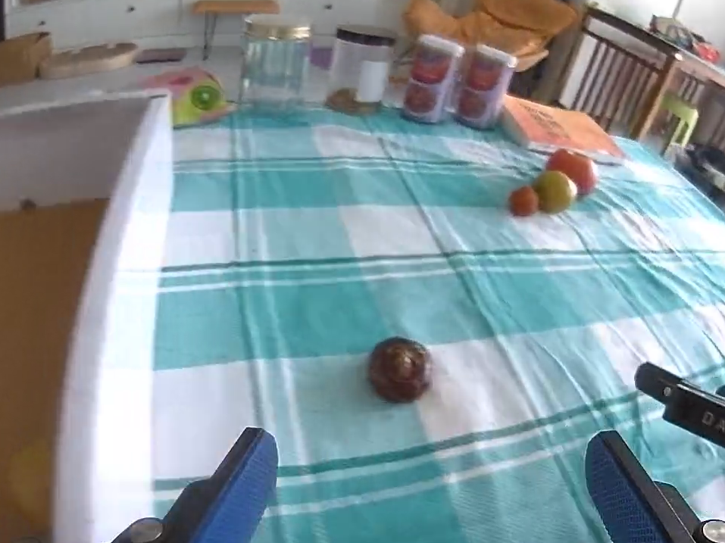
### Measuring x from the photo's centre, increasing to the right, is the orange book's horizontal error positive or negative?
positive

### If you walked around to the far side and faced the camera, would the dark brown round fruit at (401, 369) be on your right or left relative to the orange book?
right

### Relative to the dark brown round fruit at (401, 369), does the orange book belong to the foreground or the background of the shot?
the background

